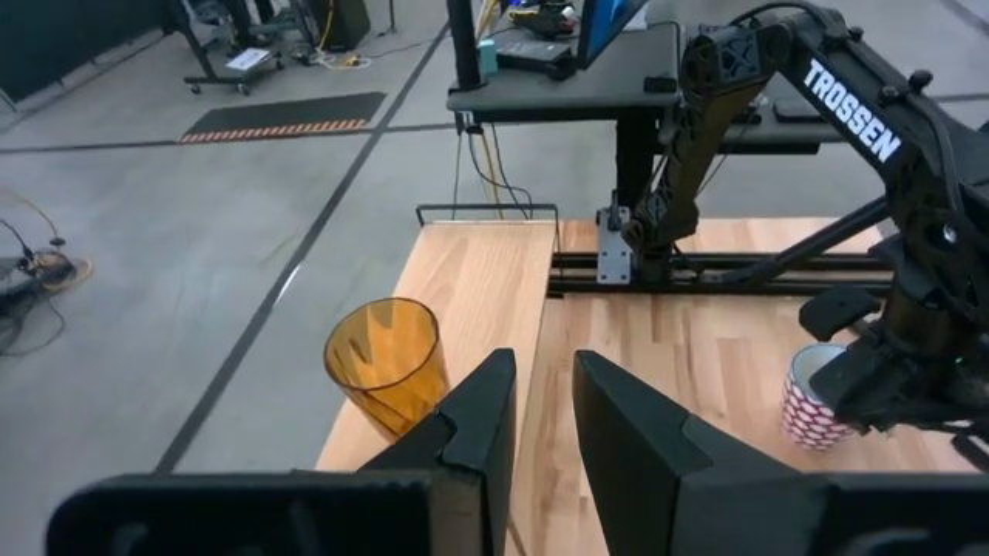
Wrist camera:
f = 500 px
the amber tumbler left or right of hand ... Left.
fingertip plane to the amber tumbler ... 10.9 inches.
